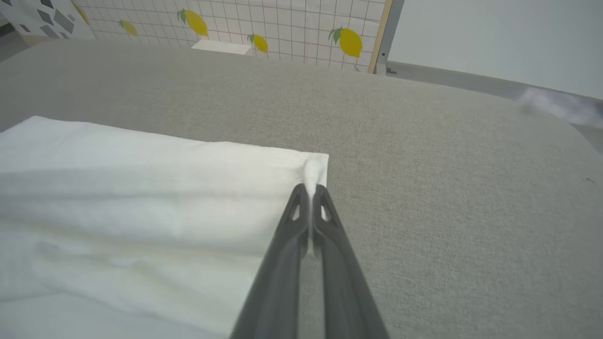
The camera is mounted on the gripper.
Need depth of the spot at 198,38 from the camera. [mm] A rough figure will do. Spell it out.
Nine hundred nineteen millimetres.
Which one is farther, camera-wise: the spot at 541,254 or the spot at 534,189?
The spot at 534,189.
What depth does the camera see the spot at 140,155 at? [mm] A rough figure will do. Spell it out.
Two hundred seventeen millimetres.
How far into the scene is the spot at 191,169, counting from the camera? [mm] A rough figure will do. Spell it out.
Two hundred seven millimetres.
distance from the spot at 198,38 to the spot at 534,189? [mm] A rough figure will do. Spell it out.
One thousand ninety-nine millimetres.
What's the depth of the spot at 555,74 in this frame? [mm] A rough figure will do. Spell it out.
Eight hundred forty-seven millimetres.
